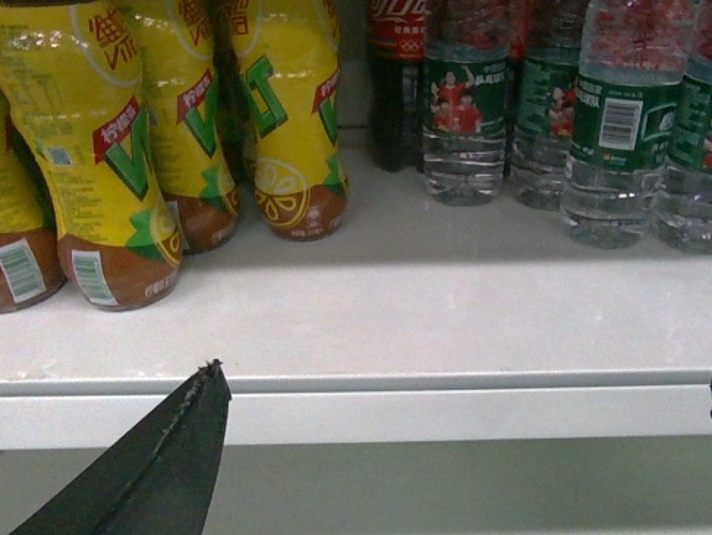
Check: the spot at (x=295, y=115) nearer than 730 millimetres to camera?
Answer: yes
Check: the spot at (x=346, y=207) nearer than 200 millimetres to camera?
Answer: no
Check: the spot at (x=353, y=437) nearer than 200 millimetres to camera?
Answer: no
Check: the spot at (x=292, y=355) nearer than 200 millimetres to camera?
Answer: no
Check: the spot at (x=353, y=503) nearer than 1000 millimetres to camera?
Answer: yes
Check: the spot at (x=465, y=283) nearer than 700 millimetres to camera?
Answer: yes
